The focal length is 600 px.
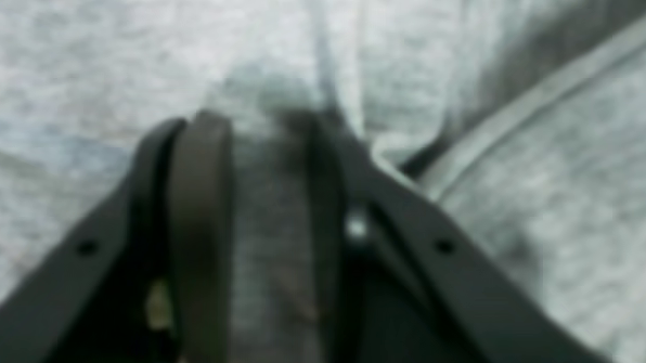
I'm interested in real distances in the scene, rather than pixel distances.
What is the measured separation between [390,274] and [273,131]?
4.5 cm

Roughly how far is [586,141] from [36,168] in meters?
0.107

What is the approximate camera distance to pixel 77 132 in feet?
0.395

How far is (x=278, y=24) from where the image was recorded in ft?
0.379

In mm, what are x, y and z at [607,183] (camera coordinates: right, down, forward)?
(49, 0, 108)

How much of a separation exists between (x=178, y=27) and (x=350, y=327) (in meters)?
0.068

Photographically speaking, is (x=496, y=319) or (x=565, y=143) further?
(x=565, y=143)

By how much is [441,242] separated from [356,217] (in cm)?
1.3

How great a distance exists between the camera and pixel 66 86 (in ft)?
0.395

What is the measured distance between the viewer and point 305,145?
11.5 cm

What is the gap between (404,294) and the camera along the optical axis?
0.079 m

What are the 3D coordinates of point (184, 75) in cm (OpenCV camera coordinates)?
(-2.8, -2.1, 11.9)

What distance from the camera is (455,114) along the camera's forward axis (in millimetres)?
117

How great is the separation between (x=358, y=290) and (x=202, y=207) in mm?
26

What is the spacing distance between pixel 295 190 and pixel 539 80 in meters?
0.050

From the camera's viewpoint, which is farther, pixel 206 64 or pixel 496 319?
pixel 206 64

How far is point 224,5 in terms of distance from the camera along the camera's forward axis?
117 mm

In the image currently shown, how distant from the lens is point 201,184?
0.089m

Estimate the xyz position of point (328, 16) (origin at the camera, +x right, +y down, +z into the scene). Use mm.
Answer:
(1, -31, 115)

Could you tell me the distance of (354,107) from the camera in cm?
11.5
